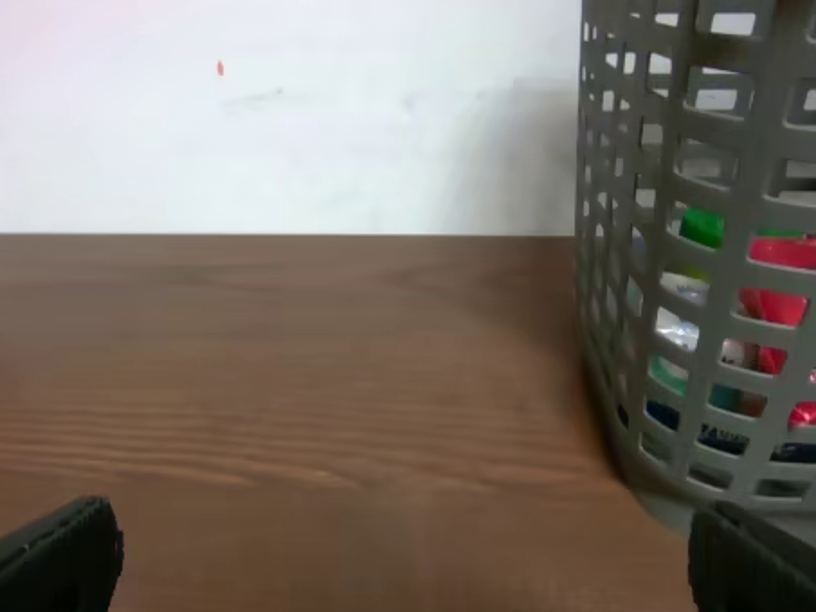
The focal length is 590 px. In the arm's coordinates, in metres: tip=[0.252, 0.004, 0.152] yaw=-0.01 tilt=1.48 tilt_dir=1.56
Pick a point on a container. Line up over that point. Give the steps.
Container: at (777, 270)
Going straight down, the gripper lands: below the image
Offset right in the image ≈ 0.126 m
Offset up in the image ≈ 0.112 m
Image right, in the arm's axes = (cos(yaw), sin(yaw)) = (cos(-0.01), sin(-0.01)) = (1.000, -0.010)
Image up, in the arm's axes = (-sin(yaw), cos(yaw)) = (0.010, 1.000)
Move = offset right · image right + offset up · image up = 0.126 · (1.000, -0.010) + 0.112 · (0.010, 1.000) = (0.127, 0.111) m
Target = tip + move = (0.252, 0.004) + (0.127, 0.111) = (0.379, 0.115) m
Distance to move = √(0.127² + 0.111²) = 0.169 m
Already lined up (within 0.02 m)? 0.169 ≥ 0.02, so no
